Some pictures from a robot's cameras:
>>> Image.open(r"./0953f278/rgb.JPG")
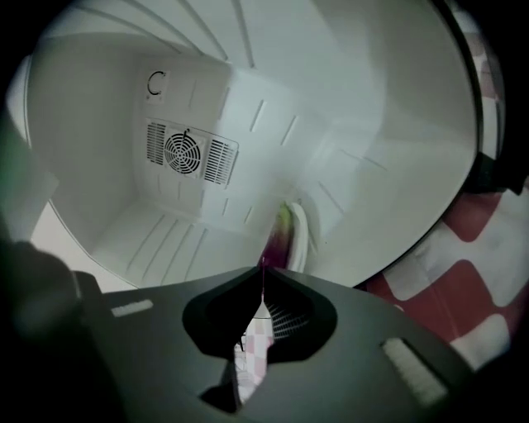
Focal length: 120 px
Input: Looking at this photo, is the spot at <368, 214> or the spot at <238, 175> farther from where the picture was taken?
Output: spot at <238, 175>
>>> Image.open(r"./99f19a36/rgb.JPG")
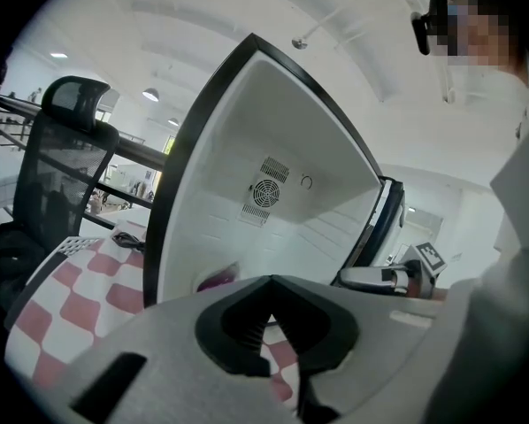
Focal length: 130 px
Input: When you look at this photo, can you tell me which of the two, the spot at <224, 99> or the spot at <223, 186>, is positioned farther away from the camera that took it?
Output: spot at <223, 186>
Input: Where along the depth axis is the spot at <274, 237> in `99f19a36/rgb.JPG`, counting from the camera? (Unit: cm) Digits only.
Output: 46.7
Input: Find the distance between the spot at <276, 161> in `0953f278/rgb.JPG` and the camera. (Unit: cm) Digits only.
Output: 22.9
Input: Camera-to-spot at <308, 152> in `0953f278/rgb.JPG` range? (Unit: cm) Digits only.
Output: 21.6
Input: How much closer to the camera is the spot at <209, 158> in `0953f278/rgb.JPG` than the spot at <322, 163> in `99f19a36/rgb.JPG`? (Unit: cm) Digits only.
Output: 10.7
